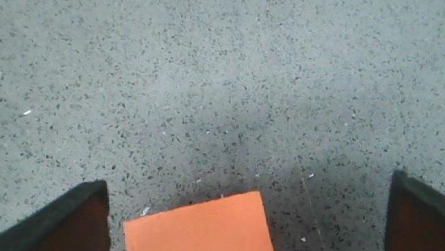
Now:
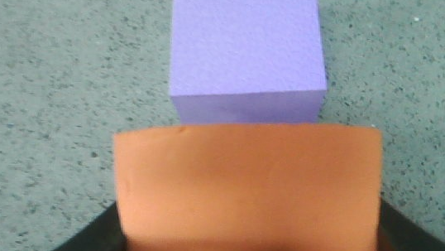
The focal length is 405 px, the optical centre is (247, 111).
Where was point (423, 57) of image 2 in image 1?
[23, 153]
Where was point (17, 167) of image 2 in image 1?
out of view
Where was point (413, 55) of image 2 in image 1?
[13, 152]
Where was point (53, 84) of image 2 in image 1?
out of view
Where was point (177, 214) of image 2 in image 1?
out of view
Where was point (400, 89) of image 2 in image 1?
out of view
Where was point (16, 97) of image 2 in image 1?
out of view
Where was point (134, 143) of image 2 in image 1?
moved
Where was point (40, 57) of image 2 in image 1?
out of view
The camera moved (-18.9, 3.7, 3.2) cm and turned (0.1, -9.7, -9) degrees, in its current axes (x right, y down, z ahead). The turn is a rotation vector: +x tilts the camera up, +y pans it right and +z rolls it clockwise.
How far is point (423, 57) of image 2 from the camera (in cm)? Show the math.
Same point in image 1: (23, 153)
Lens distortion: small
Without the rotation = (23, 153) rotated by (-0.1, 9.7, 9) degrees = (102, 123)
Parallax in x = 102 − 423 = -321 px
Pixels from centre = 102 − 247 = -145 px
Depth = (focal length × move right − pixels from centre × move ahead) / parallax = (405 × (-18.9) − (-145) × 3.2) / (-321) = (-7654.5 − (-464)) / (-321) = -7190.5 / (-321) = 22.4 cm
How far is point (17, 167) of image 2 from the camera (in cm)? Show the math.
Same point in image 1: out of view, so can't triangulate
Depth ≈ 20.6 cm
